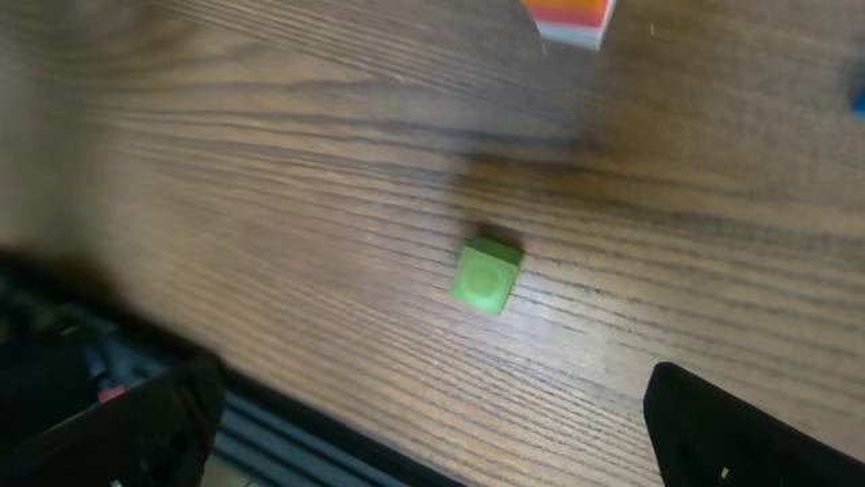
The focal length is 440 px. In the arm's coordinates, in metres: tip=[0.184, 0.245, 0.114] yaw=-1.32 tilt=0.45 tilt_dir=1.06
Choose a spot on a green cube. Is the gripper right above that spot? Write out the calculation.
Green cube: pixel (485, 276)
Where the gripper would land: (512, 278)
Error right in the picture ≈ -0.011 m
Error up in the picture ≈ 0.000 m
Picture right, in the arm's axes = (cos(yaw), sin(yaw)) = (cos(-1.32), sin(-1.32)) = (0.248, -0.969)
Picture up, in the arm's axes = (-sin(yaw), cos(yaw)) = (0.969, 0.248)
Move = error right * picture right + error up * picture up = -0.011 * (0.248, -0.969) + 0.000 * (0.969, 0.248) = (-0.003, 0.011) m
Target = tip + move = (0.184, 0.245) + (-0.003, 0.011) = (0.181, 0.256) m
Length of the move = sqrt((-0.003)^2 + 0.011^2) = 0.011 m
Lined up (within 0.02 m)? 0.011 < 0.02, so yes
